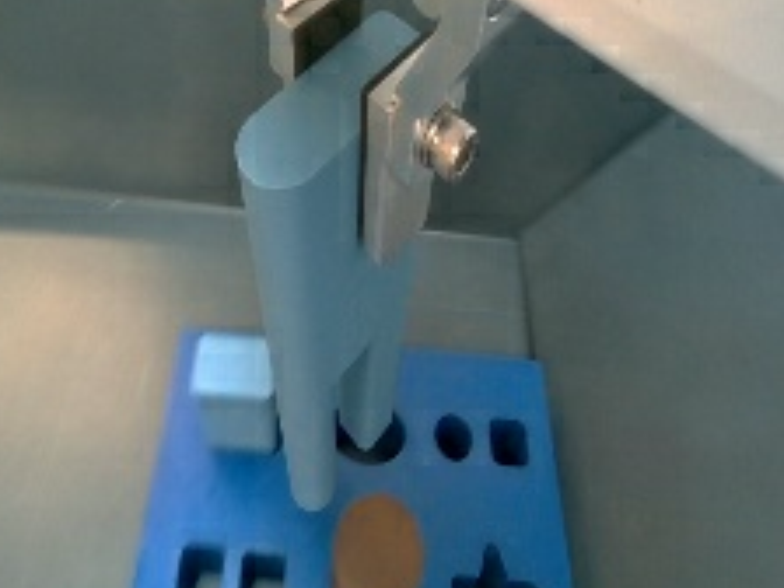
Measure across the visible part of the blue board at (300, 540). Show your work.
Real size ~ 22.6 cm
Endpoints: (145, 540), (561, 540)
Apparent size = 561 - 145 = 416 px
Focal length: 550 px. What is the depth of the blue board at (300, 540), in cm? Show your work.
Depth = focal length * real size / apparent size = 550 * 22.6 / 416 = 29.9 cm
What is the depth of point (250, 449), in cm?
31.2
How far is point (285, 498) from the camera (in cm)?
30.3
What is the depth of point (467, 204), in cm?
44.2
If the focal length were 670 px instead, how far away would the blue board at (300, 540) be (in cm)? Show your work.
Depth = focal length * real size / apparent size = 670 * 22.6 / 416 = 36.4 cm
